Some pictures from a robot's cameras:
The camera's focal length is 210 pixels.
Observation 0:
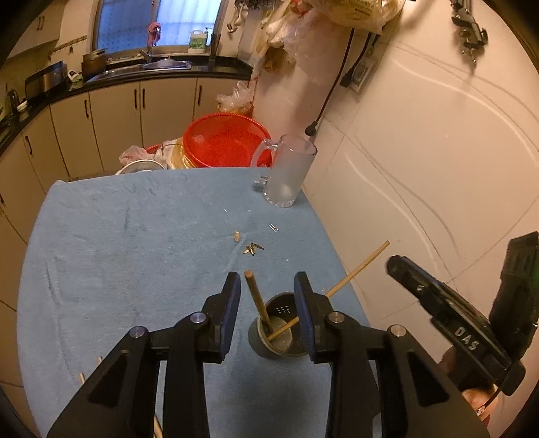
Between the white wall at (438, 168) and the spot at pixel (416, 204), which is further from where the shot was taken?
The spot at pixel (416, 204).
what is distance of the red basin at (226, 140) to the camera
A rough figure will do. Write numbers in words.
Eight hundred forty-one millimetres.
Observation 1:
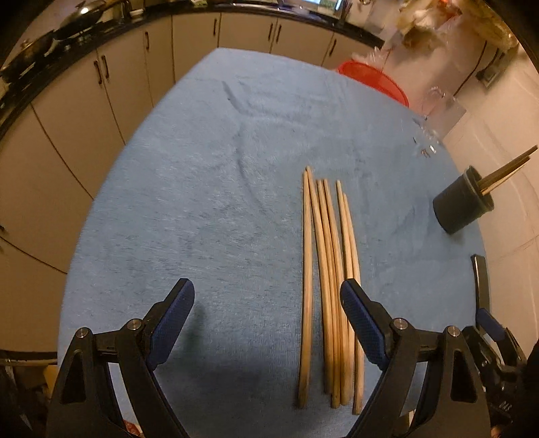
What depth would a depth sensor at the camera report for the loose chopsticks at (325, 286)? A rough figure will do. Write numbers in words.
One hundred seventy-four millimetres.
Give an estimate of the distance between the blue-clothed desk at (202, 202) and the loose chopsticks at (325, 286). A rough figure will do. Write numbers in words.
One hundred thirty-nine millimetres.
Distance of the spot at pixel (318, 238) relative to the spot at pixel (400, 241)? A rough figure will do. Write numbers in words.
One hundred nineteen millimetres.
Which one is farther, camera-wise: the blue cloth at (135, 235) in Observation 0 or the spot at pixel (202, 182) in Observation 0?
The spot at pixel (202, 182) in Observation 0.
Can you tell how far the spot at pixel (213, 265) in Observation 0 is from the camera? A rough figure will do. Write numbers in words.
Three hundred forty millimetres.
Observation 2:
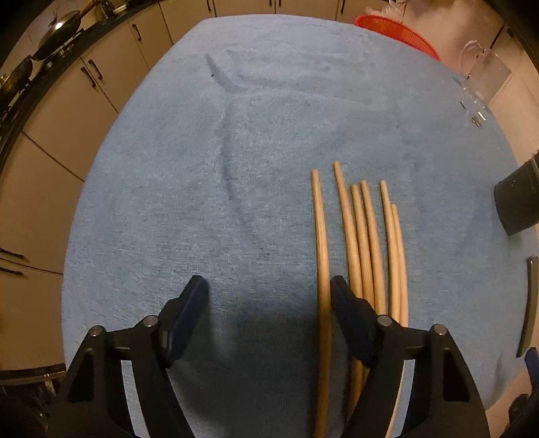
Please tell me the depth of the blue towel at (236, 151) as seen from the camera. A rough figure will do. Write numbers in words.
One hundred forty-six millimetres.
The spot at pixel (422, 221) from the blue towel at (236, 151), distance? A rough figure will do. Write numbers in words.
One hundred fifty-five millimetres.
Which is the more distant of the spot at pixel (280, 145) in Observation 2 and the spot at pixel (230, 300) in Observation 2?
The spot at pixel (280, 145) in Observation 2.
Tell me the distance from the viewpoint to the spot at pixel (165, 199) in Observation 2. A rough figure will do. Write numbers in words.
One hundred thirty-six millimetres.
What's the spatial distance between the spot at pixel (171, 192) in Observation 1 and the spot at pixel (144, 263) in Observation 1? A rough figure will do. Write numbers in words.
Seventy-five millimetres.
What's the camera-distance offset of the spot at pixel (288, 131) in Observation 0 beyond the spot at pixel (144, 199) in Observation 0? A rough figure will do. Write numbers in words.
Three hundred ninety-four millimetres.
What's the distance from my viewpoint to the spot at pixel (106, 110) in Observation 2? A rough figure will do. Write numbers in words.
One hundred forty-eight millimetres.
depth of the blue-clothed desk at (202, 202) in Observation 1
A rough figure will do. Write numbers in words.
One hundred ninety millimetres.
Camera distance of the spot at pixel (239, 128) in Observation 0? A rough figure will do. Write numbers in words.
Eight hundred thirty-four millimetres.
